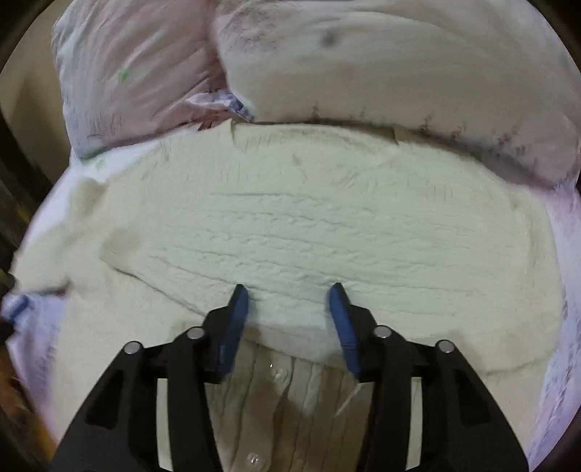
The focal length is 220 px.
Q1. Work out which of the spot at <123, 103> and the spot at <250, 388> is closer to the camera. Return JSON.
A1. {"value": "spot at <250, 388>"}

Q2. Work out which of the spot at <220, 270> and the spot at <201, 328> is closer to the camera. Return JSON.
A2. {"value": "spot at <201, 328>"}

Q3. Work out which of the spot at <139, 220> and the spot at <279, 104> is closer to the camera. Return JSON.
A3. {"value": "spot at <139, 220>"}

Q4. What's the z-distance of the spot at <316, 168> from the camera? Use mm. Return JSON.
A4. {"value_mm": 171}

